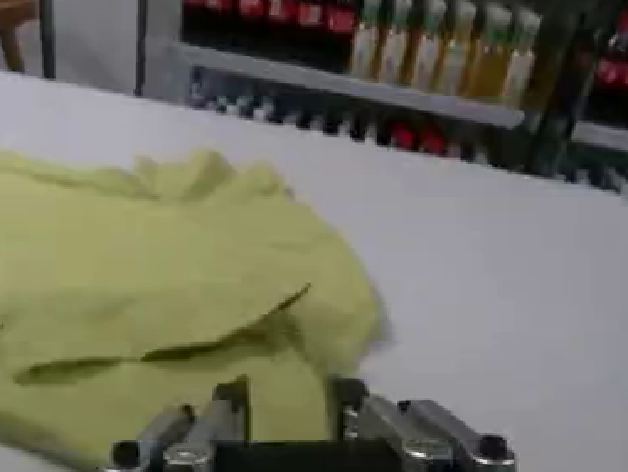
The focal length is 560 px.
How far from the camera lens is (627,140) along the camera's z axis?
4.453 ft

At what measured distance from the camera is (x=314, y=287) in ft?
1.266

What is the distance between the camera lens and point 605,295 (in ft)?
1.508

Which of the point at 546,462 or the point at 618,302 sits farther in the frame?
the point at 618,302

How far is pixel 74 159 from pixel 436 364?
0.377 m

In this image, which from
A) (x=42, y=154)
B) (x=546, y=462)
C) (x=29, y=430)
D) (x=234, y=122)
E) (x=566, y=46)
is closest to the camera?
(x=29, y=430)

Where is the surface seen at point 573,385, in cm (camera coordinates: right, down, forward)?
(15.8, 9.2, 34.5)

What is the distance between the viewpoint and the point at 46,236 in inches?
15.23

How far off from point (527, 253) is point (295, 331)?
0.865 feet

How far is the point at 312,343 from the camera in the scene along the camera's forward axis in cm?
33.3

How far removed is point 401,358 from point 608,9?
1.127 metres

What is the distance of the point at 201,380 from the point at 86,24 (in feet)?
6.647

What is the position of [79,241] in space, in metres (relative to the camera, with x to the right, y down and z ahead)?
(-0.168, 0.004, 0.390)

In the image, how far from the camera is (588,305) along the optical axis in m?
0.440

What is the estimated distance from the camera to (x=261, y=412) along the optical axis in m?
0.276

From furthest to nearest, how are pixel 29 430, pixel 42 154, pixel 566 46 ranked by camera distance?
pixel 566 46 > pixel 42 154 > pixel 29 430

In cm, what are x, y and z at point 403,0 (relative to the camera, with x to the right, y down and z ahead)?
(20.0, -53.3, 132.5)

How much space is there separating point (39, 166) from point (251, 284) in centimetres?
24.1

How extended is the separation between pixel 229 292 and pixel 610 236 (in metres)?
0.412

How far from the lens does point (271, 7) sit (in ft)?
4.400

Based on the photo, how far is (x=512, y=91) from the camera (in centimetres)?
136.1

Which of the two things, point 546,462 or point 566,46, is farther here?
point 566,46
